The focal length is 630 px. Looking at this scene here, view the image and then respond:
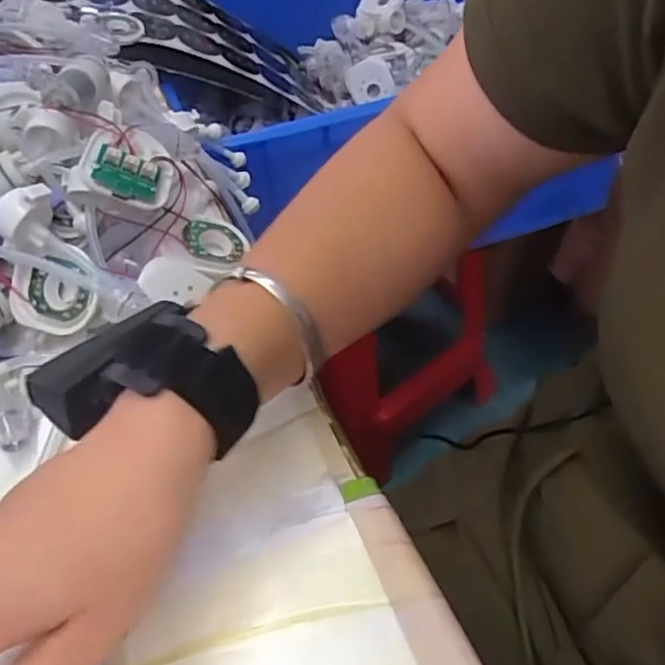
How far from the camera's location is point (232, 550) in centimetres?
27.9

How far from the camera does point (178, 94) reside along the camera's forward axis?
698mm

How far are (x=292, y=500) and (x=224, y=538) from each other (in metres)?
0.035

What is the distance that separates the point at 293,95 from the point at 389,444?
63.4 cm

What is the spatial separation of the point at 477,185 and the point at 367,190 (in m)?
0.050

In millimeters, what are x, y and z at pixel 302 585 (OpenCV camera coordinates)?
(-13, 106, 268)

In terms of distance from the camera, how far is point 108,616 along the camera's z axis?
19.9 centimetres

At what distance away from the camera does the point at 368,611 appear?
25.9 cm

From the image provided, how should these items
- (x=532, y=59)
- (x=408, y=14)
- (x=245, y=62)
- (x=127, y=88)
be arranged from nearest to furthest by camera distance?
(x=532, y=59) → (x=127, y=88) → (x=245, y=62) → (x=408, y=14)

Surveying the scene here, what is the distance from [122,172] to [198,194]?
10.7 cm

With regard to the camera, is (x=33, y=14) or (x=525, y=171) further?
(x=33, y=14)

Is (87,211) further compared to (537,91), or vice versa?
(87,211)

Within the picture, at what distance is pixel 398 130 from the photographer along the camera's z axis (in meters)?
0.300

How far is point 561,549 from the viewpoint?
352 mm

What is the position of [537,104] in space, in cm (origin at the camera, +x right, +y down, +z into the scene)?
(8.0, -8.9, 24.8)

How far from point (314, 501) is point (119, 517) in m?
0.106

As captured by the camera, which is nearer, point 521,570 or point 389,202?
point 389,202

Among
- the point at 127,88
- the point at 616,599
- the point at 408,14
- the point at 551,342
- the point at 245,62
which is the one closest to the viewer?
the point at 616,599

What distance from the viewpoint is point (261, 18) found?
2.882 feet

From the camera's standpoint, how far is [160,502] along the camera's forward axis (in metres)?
0.216

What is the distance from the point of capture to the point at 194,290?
35.4 centimetres

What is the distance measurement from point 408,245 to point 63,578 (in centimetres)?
18.7

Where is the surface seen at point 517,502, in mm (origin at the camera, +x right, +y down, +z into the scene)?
(110, 101, 382)
